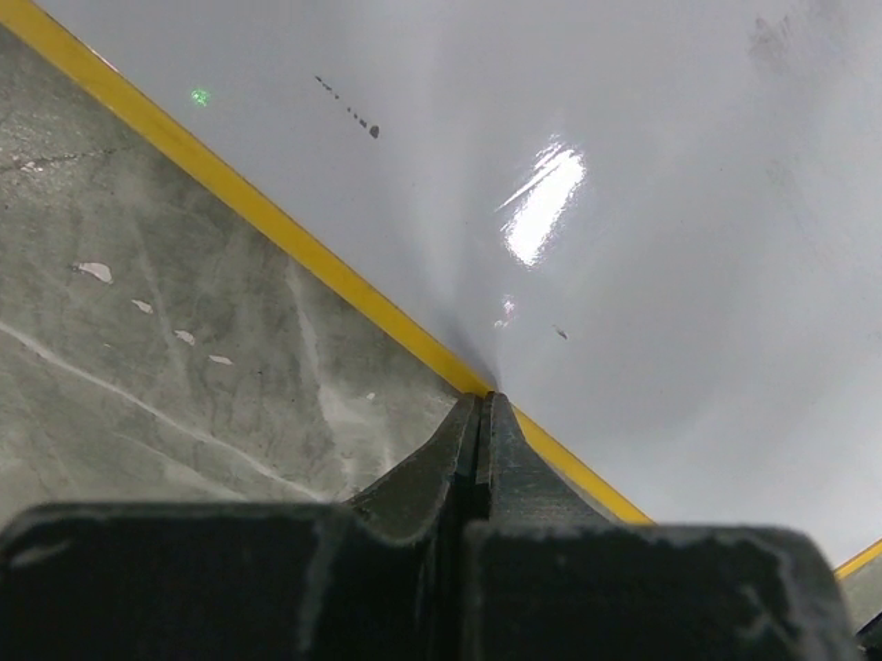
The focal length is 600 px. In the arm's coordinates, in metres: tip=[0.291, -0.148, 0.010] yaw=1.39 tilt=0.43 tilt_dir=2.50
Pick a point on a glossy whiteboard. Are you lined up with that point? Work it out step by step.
Glossy whiteboard: at (722, 212)
Going straight down, the gripper lands at: (480, 391)
Error right in the image ≈ 0.059 m
Error up in the image ≈ 0.045 m
Image right, in the arm's axes = (cos(yaw), sin(yaw)) = (cos(1.39), sin(1.39)) = (0.180, 0.984)
Image up, in the arm's axes = (-sin(yaw), cos(yaw)) = (-0.984, 0.180)
Move = error right × image right + error up × image up = 0.059 × (0.180, 0.984) + 0.045 × (-0.984, 0.180) = (-0.034, 0.066) m
Target = tip + move = (0.291, -0.148) + (-0.034, 0.066) = (0.257, -0.082) m
Distance to move = √((-0.034)² + 0.066²) = 0.074 m
Lined up (within 0.02 m)? 0.074 ≥ 0.02, so no
